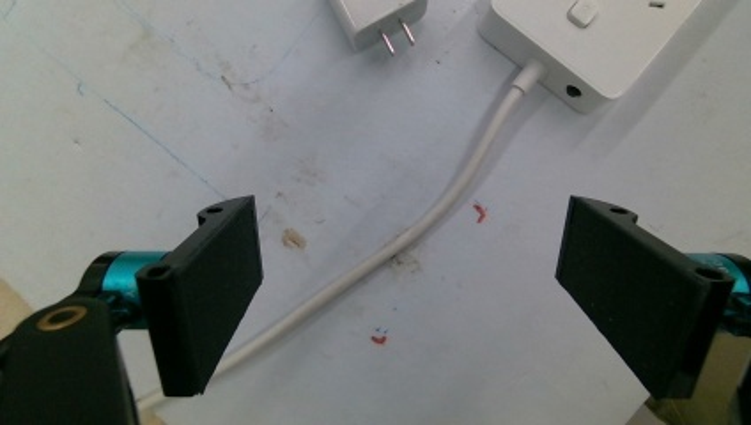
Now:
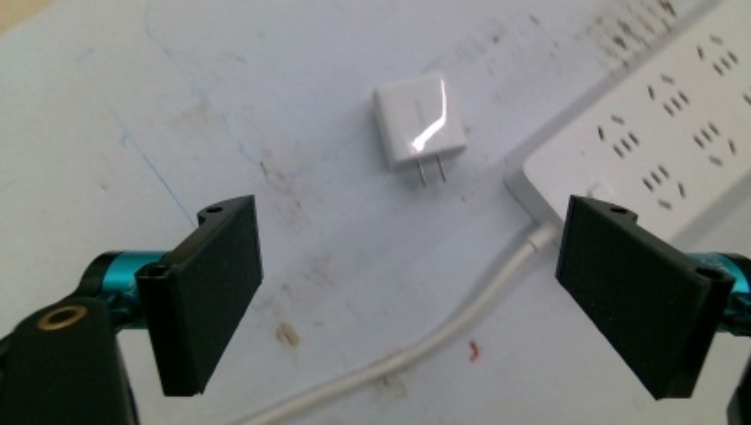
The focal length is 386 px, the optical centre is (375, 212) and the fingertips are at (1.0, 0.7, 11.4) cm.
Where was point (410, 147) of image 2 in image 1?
[368, 17]
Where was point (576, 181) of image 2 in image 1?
[554, 5]
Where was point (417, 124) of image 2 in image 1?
out of view
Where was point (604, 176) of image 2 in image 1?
out of view
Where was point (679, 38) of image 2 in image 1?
out of view
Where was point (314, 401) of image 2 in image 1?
[333, 293]
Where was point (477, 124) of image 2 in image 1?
out of view
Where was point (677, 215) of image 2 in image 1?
[672, 13]
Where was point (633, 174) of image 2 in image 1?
out of view
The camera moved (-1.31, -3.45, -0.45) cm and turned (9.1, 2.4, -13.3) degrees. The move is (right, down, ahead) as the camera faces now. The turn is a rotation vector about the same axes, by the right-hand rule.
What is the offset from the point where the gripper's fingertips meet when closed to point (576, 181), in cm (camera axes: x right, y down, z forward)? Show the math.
Same point in image 1: (554, 5)
Lens distortion: small
Corrected for the turn = (554, 5) rotated by (-9.1, -2.4, 13.3) degrees = (557, 121)
Shift in y = 121 - 181 = -60 px
Pixels from centre = 121 - 212 = -91 px
Depth = (focal length · move down - pixels from centre · move ahead) / shift = (386 · (-3.45) - (-91) · (-0.45)) / (-60) = (-1331.7 - 40.95) / (-60) = -1372.65 / (-60) = 22.9 cm
Right of the camera = (x - centre x) · depth / focal length = (576 - 375) · 22.9 / 386 = 11.9 cm
Down from the camera = (y - centre y) · depth / focal length = (181 - 212) · 22.9 / 386 = -1.8 cm
Offset = (right, down, depth) - fingertips = (11.9, -1.8, 22.9) - (1.0, 0.7, 11.4) = (10.9, -2.5, 11.5) cm
Would the fingertips close on that exact spot? no
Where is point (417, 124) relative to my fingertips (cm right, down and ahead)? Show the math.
Same point in image 1: out of view, so can't triangulate
Depth by eye ≈ 22.7 cm
Right of the camera = (x - centre x) · depth / focal length = (417 - 375) · 22.7 / 386 = 2.5 cm
Down from the camera = (y - centre y) · depth / focal length = (124 - 212) · 22.7 / 386 = -5.2 cm
Offset = (right, down, depth) - fingertips = (2.5, -5.2, 22.7) - (1.0, 0.7, 11.4) = (1.5, -5.9, 11.3) cm
Would the fingertips close on that exact spot? no
